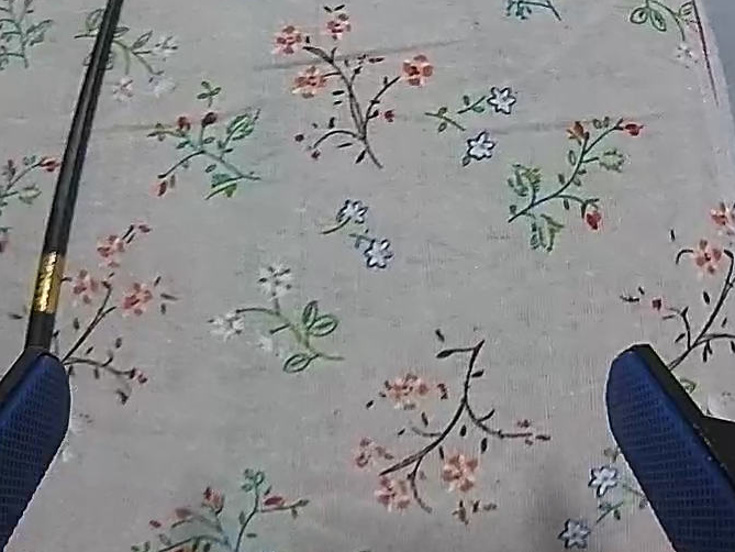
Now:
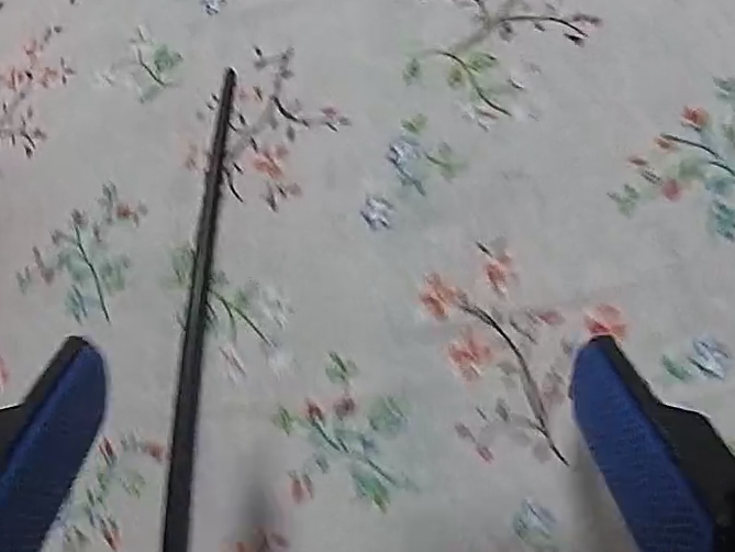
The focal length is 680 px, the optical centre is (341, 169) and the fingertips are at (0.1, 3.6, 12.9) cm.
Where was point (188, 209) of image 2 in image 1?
out of view
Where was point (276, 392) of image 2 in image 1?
[156, 110]
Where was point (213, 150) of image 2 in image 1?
out of view
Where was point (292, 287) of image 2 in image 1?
[178, 33]
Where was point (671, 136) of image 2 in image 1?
out of view
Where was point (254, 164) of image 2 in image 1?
out of view
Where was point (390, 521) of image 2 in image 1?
[236, 207]
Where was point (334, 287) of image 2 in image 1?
[210, 32]
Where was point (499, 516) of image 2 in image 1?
[323, 205]
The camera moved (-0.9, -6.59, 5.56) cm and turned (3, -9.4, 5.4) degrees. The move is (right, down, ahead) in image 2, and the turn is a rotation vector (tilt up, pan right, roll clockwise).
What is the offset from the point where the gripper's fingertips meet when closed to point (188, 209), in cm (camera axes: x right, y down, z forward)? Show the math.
Match in image 1: out of view, so can't triangulate
Depth: about 21.1 cm
Right of the camera: about -4.9 cm
Down from the camera: about 1.3 cm
From the fingertips = (right, down, depth) - fingertips = (-4.9, 1.3, 21.1) - (0.1, 3.6, 12.9) = (-5.0, -2.3, 8.2) cm
Between the fingers? no
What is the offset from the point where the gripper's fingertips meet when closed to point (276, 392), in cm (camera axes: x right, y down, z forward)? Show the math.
Match in image 1: (156, 110)
Lens distortion: small
Corrected for the turn = (156, 110) rotated by (-3, 9.4, -5.4) degrees = (269, 159)
Parallax in y = 159 - 392 = -233 px
Pixels from centre = 159 - 169 = -10 px
Depth = (focal length * move down - pixels from centre * move ahead) / parallax = (680 * (-6.59) - (-10) * 5.56) / (-233) = (-4481.2 - (-55.6)) / (-233) = -4425.6 / (-233) = 19.0 cm
Right of the camera: about -1.9 cm
Down from the camera: about 6.5 cm
From the fingertips = (right, down, depth) - fingertips = (-1.9, 6.5, 19.0) - (0.1, 3.6, 12.9) = (-2.0, 2.9, 6.1) cm
Between the fingers? no
